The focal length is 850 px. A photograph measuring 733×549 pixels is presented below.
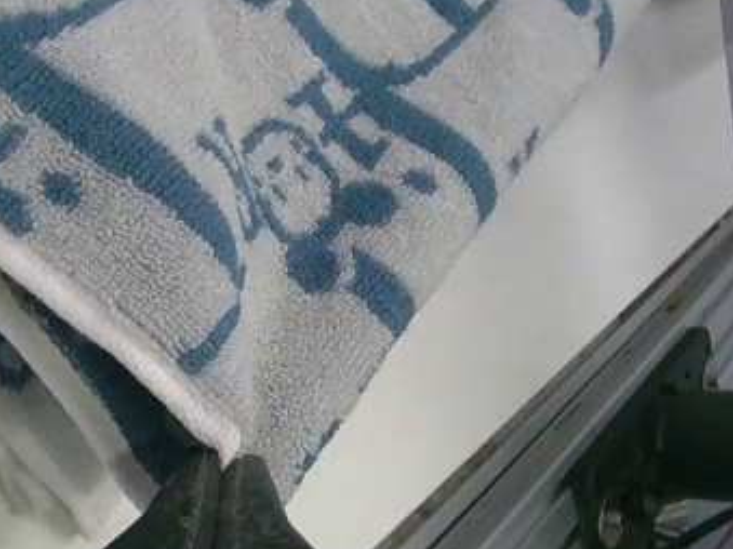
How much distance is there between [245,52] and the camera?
0.602 feet

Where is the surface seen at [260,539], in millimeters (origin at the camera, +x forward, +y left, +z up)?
(96, 12, -31)

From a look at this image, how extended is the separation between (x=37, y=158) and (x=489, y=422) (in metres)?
0.264

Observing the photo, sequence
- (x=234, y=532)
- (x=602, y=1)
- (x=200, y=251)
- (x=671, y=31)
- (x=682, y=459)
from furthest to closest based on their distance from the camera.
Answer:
(x=671, y=31), (x=682, y=459), (x=602, y=1), (x=200, y=251), (x=234, y=532)

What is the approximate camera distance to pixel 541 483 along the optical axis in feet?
1.314

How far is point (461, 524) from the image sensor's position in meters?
0.343

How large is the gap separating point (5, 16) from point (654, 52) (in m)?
0.458

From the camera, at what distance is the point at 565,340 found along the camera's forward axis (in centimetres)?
42.5

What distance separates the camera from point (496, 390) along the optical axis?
0.370 m

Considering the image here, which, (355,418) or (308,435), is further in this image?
(355,418)

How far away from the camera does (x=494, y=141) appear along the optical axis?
0.671 feet

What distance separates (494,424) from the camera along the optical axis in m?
0.368

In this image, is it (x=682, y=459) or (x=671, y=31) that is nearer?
(x=682, y=459)

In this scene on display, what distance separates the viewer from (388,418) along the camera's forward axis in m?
0.306

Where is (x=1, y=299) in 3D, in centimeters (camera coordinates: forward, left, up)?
(13.6, 6.1, -0.4)

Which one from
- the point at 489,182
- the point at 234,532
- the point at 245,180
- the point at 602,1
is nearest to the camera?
the point at 234,532

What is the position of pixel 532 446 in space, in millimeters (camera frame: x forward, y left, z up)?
(396, -76, -80)

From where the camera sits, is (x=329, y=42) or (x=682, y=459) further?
(x=682, y=459)

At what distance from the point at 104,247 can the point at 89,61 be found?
1.41 inches

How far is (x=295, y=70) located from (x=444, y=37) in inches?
1.73

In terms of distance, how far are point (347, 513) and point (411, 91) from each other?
14.8cm

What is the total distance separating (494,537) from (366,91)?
0.759 feet

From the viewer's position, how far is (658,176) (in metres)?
0.534
